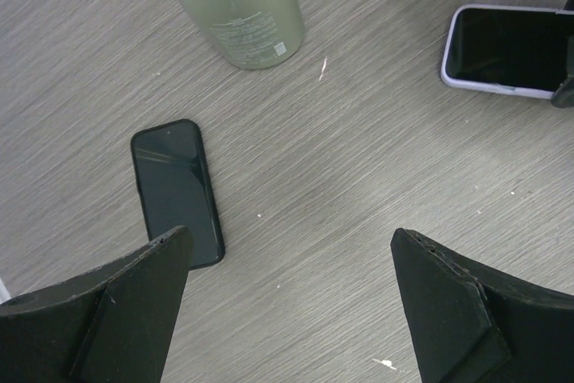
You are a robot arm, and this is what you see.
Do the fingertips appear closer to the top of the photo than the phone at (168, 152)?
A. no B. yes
A
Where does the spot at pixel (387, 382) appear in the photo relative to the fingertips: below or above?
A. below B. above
A
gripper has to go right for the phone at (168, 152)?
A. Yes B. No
B
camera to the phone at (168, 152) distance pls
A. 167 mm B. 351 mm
B
